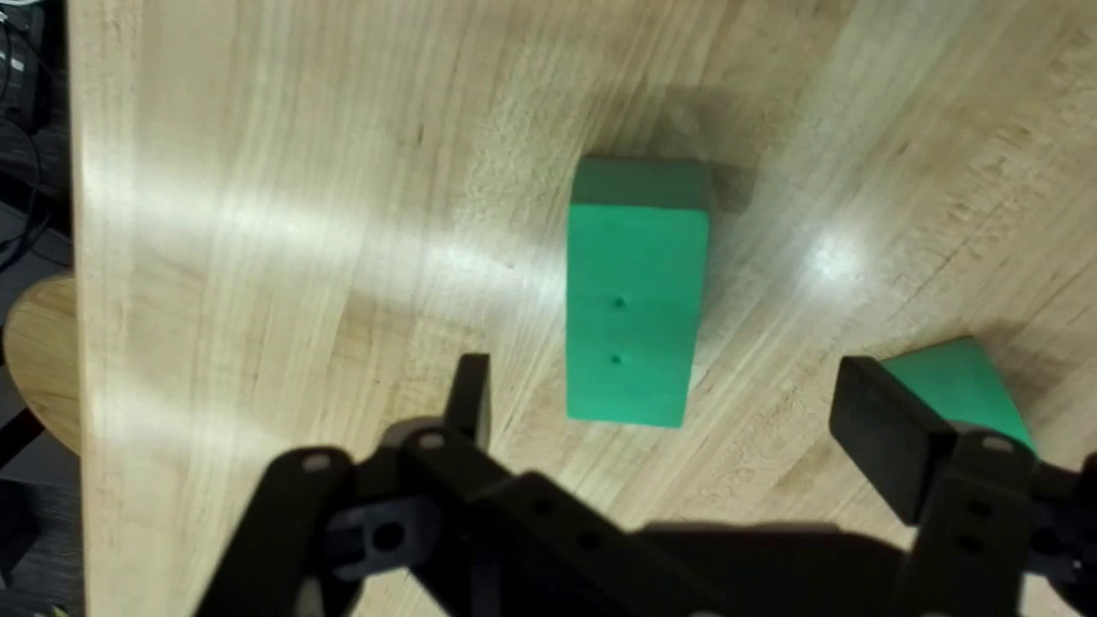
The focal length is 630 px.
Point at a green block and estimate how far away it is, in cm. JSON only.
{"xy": [638, 217], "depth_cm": 16.5}
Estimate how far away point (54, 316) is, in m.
0.694
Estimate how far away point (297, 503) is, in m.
0.095
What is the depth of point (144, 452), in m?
0.301
